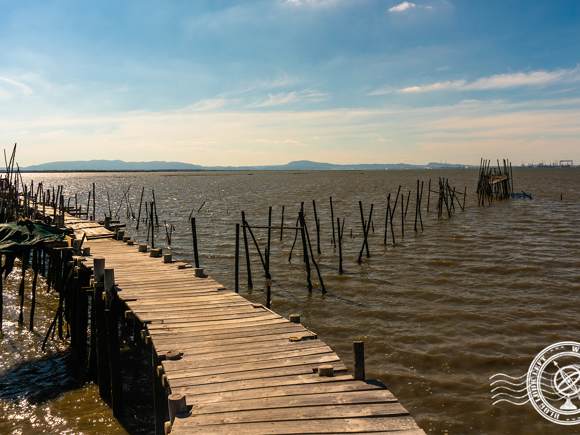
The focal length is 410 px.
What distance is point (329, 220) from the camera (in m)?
27.7

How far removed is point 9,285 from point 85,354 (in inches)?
300

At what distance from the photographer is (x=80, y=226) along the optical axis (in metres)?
17.9

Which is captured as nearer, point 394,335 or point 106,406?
point 106,406

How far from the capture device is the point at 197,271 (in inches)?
418

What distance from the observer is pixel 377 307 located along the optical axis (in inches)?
464

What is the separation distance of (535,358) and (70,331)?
1051cm

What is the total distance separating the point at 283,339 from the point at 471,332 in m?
5.56

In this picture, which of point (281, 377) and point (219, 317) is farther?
point (219, 317)

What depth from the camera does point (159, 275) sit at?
10.6m

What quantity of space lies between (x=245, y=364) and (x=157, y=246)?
650 inches

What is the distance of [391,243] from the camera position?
20807mm

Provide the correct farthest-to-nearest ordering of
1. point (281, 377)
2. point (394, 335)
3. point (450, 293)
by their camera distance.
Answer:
point (450, 293) > point (394, 335) > point (281, 377)

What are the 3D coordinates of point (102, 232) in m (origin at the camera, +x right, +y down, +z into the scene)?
(-7.67, 0.63, 16.46)

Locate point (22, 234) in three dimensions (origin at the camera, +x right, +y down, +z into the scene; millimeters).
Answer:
(-6566, 419, 9756)

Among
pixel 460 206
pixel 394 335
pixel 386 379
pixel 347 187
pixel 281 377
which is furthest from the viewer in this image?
pixel 347 187

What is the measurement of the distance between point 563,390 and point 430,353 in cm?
235

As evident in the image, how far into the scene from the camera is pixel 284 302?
488 inches

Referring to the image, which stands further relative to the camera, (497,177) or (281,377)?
(497,177)

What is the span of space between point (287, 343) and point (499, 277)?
1077cm

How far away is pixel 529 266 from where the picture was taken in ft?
52.6

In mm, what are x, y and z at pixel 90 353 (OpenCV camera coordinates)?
(-4228, 2867, 8491)

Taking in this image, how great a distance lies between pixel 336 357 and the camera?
6.05 m
